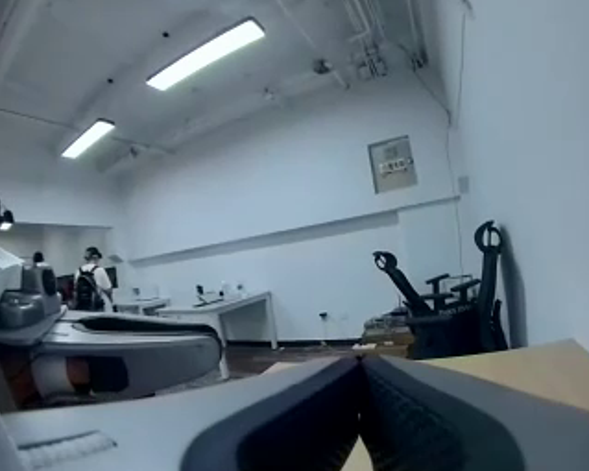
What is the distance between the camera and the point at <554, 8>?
About 30 cm
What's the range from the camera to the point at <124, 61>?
About 252 cm
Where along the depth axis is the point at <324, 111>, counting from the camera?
About 295 cm
